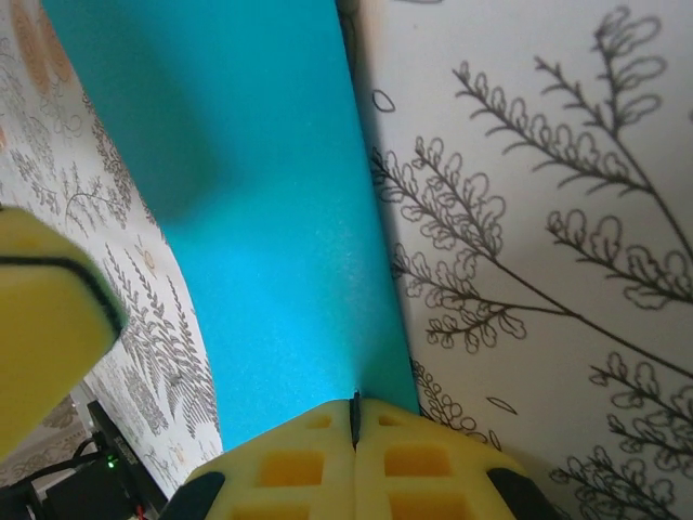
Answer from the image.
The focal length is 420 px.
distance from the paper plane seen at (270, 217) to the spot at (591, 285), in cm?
~6.0cm
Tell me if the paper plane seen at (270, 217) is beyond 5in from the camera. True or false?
false
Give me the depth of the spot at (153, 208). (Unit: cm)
~13.6cm
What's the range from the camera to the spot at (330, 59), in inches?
~2.5in
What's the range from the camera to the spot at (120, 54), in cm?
~11.1cm
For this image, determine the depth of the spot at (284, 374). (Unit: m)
~0.108m
